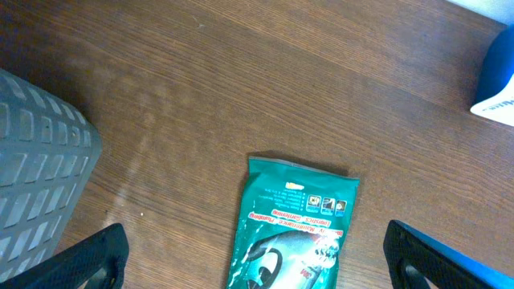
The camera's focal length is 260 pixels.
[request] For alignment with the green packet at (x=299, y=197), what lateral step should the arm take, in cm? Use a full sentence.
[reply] The lateral shift required before the jaws line up with the green packet at (x=299, y=197) is 5 centimetres right.
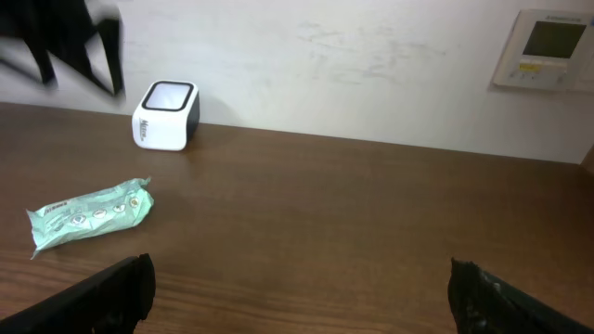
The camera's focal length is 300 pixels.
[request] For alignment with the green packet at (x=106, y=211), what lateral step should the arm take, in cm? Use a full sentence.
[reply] The lateral shift required before the jaws line up with the green packet at (x=106, y=211) is 20 centimetres left.
